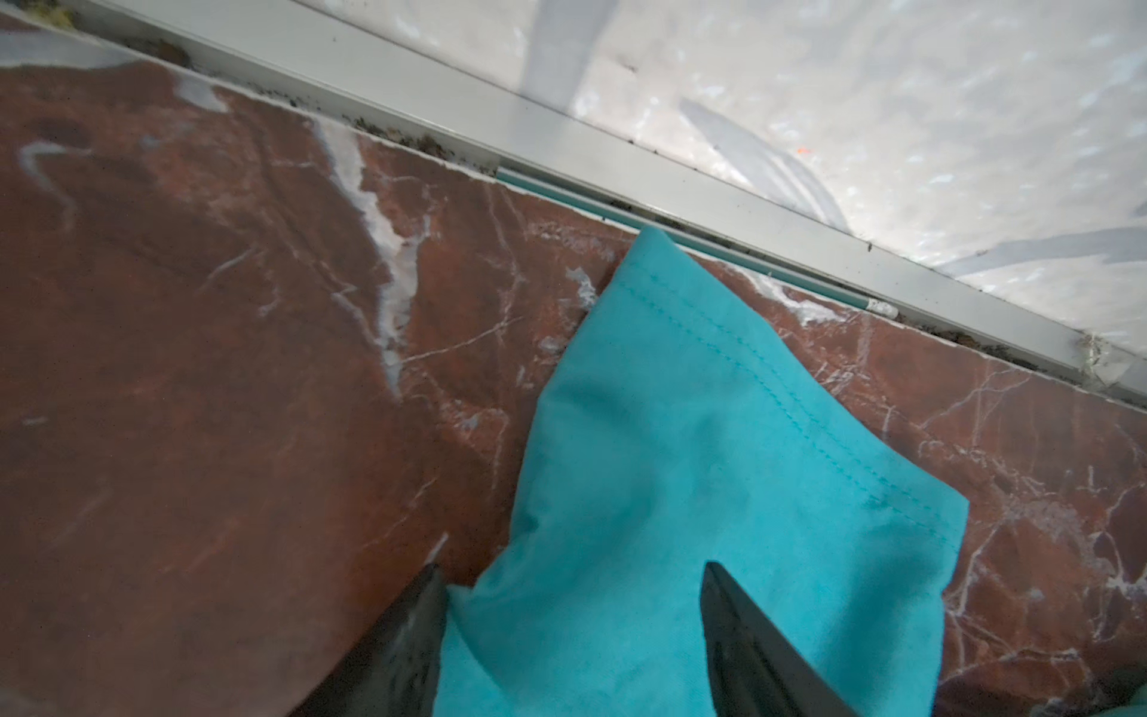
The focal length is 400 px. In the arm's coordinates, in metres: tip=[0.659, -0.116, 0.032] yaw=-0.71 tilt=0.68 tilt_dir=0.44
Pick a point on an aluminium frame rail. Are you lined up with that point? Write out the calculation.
Aluminium frame rail: pixel (620, 148)
Where the gripper would land if lowered vertically: (550, 568)
Offset right in the image ≈ 0.029 m
Offset up in the image ≈ 0.128 m
Image right, in the arm's axes = (cos(yaw), sin(yaw)) = (cos(-0.71), sin(-0.71)) = (0.758, -0.652)
Image up, in the arm's axes = (-sin(yaw), cos(yaw)) = (0.652, 0.758)
Move = offset right × image right + offset up × image up = 0.029 × (0.758, -0.652) + 0.128 × (0.652, 0.758) = (0.105, 0.078) m
Goal = tip + move = (0.659, -0.116) + (0.105, 0.078) = (0.764, -0.038) m
Length of the move = √(0.105² + 0.078²) = 0.131 m
Lined up (within 0.02 m)? 0.131 ≥ 0.02, so no
